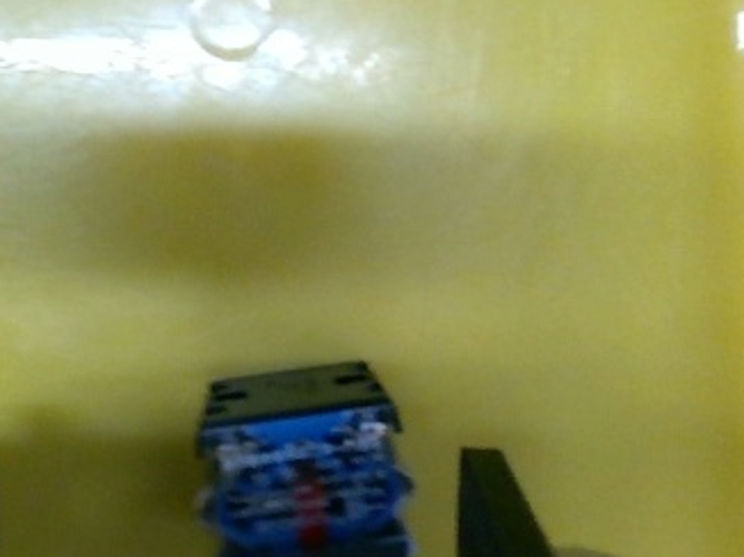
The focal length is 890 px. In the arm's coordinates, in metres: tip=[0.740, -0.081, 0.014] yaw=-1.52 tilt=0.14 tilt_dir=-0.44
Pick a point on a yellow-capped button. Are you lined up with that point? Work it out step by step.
Yellow-capped button: at (304, 507)
Where the gripper would land: (232, 478)
Offset right in the image ~ 0.012 m
Offset up in the image ~ -0.001 m
Image right, in the arm's axes = (cos(yaw), sin(yaw)) = (cos(-1.52), sin(-1.52)) = (0.051, -0.999)
Image up, in the arm's axes = (-sin(yaw), cos(yaw)) = (0.999, 0.051)
Move = offset right * image right + offset up * image up = 0.012 * (0.051, -0.999) + (-0.001) * (0.999, 0.051) = (0.000, -0.012) m
Goal = tip + move = (0.740, -0.081) + (0.000, -0.012) = (0.740, -0.093) m
Distance to move = sqrt(0.000**2 + (-0.012)**2) = 0.012 m
Lined up (within 0.02 m)? 0.012 < 0.02, so yes
